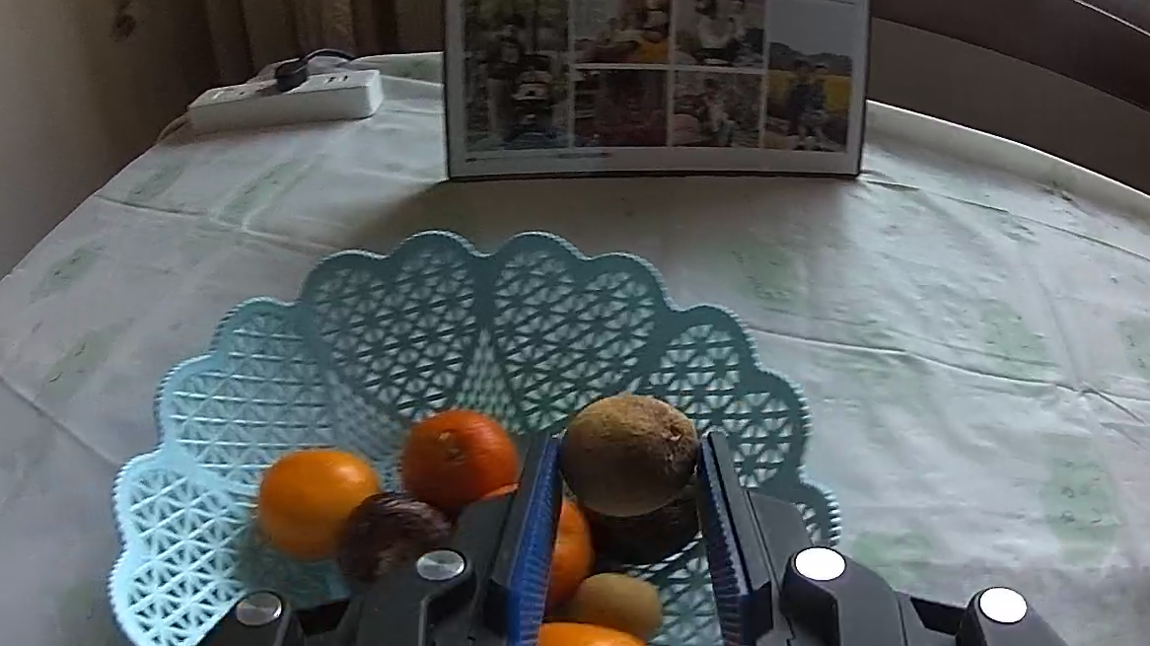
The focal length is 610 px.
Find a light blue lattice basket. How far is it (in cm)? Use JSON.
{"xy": [524, 332], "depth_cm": 24.4}
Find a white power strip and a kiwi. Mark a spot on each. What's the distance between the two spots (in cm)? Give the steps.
White power strip: pixel (354, 92), depth ~ 45.0 cm
Kiwi: pixel (628, 453), depth ~ 11.3 cm
Difference in the image plane ~ 30.5 cm
Depth difference = 45.0 - 11.3 = 33.7 cm
Distance = sqrt(difference in the image plane**2 + depth difference**2) = sqrt(30.5**2 + 33.7**2) = 45.5 cm
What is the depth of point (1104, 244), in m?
0.395
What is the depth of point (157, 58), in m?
0.613
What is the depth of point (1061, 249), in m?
0.379
